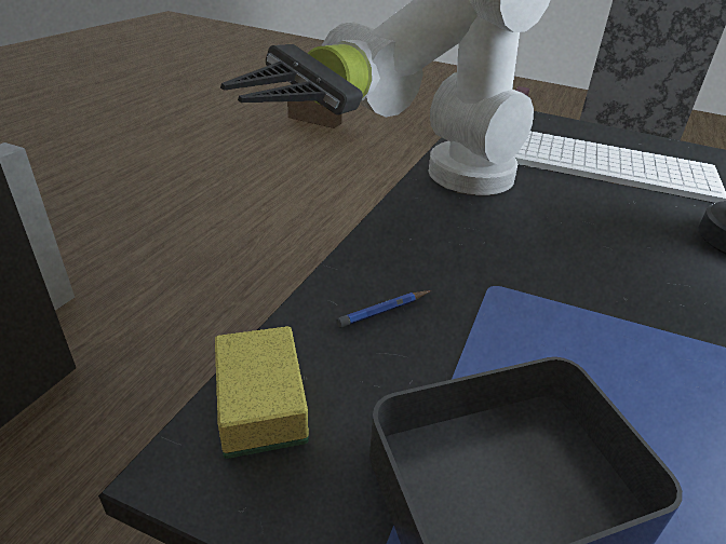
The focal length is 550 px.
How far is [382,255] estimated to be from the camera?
654mm

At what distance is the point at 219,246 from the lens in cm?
228.9

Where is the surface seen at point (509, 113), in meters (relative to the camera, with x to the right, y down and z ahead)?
(0.199, -0.215, 0.732)

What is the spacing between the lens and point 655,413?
0.465 m

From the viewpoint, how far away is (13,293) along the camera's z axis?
1.454 m

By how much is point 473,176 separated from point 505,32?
0.190 metres

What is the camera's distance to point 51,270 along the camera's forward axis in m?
1.869

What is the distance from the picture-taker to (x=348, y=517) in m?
0.385

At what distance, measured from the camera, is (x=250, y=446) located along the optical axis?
419 millimetres

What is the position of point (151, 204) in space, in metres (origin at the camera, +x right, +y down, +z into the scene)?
(-0.945, -0.305, 2.543)

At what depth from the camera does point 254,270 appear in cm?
216.5

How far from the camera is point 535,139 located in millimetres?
938

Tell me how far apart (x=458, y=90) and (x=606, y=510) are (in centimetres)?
56.0

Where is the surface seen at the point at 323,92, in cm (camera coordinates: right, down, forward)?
(-4.4, -20.4, 62.6)

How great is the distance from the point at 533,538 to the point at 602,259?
401 millimetres

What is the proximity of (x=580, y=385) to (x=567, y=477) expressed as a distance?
0.075 metres

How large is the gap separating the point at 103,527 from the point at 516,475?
1.241 metres

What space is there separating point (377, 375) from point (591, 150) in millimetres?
634
